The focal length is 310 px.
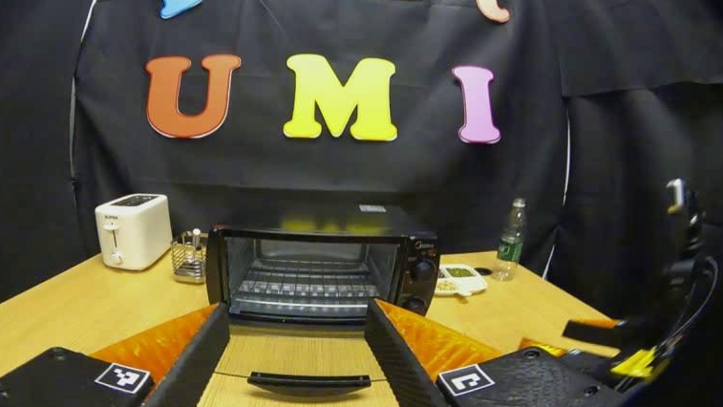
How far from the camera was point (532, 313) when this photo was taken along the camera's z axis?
528 mm

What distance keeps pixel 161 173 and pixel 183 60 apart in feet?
1.41

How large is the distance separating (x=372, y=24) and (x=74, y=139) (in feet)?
3.72

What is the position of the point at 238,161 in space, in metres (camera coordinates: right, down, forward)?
(-0.370, -0.140, 0.857)

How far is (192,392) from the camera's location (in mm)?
80

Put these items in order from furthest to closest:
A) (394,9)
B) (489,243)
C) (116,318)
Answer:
(489,243) > (394,9) > (116,318)

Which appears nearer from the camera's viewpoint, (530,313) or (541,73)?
(530,313)

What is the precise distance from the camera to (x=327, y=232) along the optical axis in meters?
0.44

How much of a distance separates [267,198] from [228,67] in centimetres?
49.1

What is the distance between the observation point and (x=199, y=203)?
2.789 feet

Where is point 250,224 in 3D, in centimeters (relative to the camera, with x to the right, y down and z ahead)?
(-16.5, 3.9, 43.6)

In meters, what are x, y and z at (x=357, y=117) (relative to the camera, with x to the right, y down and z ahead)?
(-0.006, -0.299, 0.913)

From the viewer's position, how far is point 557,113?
1.02 m

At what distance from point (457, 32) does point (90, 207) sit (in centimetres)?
148.9

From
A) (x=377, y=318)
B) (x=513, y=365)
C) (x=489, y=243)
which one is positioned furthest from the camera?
(x=489, y=243)

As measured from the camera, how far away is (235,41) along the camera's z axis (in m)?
0.79

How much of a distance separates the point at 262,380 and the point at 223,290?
18.4cm

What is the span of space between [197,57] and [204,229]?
0.65m

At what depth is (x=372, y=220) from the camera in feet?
1.76

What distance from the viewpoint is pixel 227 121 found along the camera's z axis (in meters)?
0.83

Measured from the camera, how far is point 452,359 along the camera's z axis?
0.10m

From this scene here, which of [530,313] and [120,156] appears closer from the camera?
[530,313]

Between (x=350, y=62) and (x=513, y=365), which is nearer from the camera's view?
(x=513, y=365)
